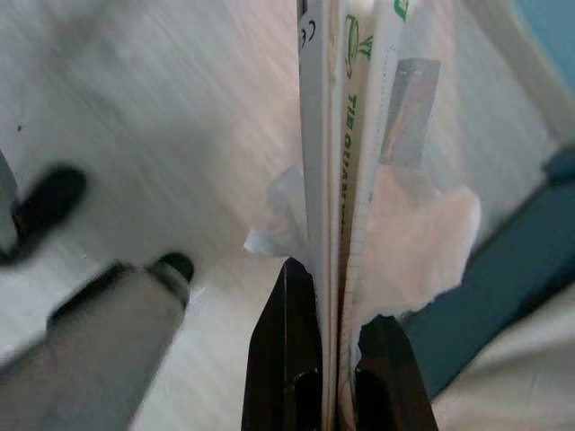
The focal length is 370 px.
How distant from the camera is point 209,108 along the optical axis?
2.140ft

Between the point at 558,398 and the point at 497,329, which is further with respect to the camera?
the point at 497,329

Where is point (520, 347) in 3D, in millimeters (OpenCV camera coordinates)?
(278, 166, 434)

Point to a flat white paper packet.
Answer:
[346, 136]

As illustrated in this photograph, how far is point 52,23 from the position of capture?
62.6cm

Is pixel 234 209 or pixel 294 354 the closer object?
pixel 294 354

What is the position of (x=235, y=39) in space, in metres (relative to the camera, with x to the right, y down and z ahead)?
(-0.096, -0.312, 0.672)

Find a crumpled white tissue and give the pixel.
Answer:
(423, 243)

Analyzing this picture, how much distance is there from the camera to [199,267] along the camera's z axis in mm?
637

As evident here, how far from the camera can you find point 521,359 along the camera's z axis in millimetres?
418

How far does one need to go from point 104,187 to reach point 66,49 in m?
0.245

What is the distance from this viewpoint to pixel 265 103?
0.668 metres

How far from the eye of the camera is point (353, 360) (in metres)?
0.067

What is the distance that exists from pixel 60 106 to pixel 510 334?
2.517 feet

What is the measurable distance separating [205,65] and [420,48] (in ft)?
1.423

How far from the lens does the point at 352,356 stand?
67 mm

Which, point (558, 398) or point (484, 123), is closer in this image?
point (558, 398)

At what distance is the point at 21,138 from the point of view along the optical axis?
1.978 ft

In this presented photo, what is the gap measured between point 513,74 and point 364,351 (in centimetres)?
89.3
